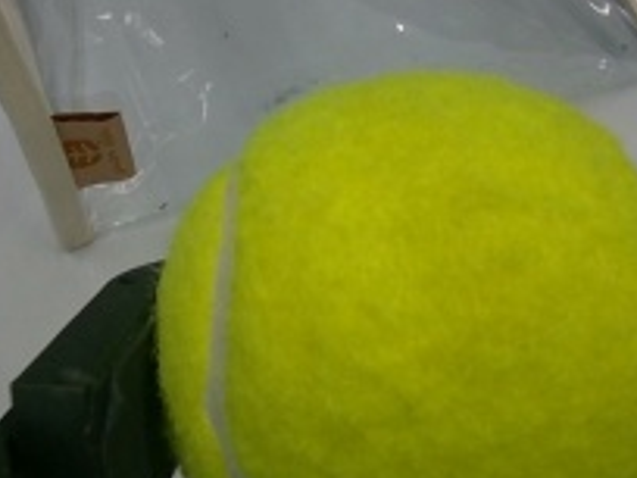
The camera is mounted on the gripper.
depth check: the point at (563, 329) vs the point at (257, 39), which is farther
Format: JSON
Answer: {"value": "point at (257, 39)"}
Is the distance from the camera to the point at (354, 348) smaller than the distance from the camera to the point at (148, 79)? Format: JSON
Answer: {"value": true}
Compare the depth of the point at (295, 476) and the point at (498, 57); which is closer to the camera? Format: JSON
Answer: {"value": "point at (295, 476)"}
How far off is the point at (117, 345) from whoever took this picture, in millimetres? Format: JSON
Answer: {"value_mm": 74}
